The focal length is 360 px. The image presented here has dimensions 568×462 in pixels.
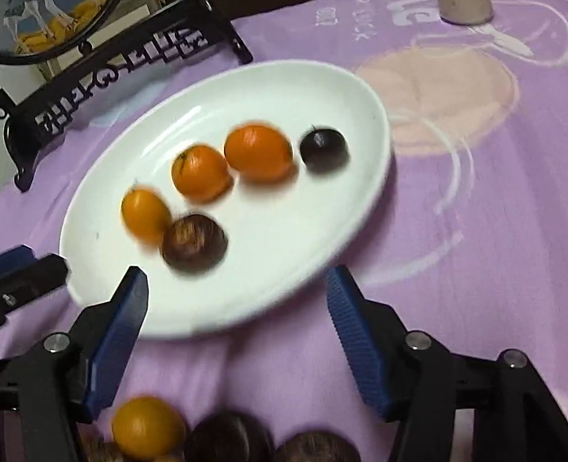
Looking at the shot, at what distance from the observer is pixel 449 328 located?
0.497ft

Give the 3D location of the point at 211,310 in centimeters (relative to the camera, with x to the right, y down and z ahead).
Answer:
(-3.9, 4.5, 19.1)

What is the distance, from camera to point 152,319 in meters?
0.197

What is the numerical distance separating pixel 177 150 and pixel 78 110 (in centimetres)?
26.9

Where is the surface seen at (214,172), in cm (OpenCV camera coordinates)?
(-4.6, -3.9, 23.3)

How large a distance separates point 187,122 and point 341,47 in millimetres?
183

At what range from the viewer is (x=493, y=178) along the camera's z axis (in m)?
0.186

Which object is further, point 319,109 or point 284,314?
point 319,109

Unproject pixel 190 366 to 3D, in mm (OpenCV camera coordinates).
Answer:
(-50, 76, 183)

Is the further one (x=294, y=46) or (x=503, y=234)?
(x=294, y=46)

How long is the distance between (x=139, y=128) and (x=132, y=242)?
4.90 inches

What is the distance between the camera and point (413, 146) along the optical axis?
8.85 inches

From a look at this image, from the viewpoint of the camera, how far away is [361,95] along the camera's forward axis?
0.228 m

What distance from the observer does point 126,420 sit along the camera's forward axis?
0.138 metres

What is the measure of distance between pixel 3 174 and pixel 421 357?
1497 mm

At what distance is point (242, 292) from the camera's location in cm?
19.3

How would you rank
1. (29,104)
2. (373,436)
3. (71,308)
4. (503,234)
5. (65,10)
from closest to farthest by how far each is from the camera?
1. (373,436)
2. (503,234)
3. (71,308)
4. (65,10)
5. (29,104)

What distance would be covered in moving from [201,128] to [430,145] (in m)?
0.203

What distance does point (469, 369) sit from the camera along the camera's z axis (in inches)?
3.08

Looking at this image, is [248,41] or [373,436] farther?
[248,41]

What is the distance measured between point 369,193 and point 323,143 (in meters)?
0.061

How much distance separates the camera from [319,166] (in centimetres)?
22.6

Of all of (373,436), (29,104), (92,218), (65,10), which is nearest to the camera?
(373,436)
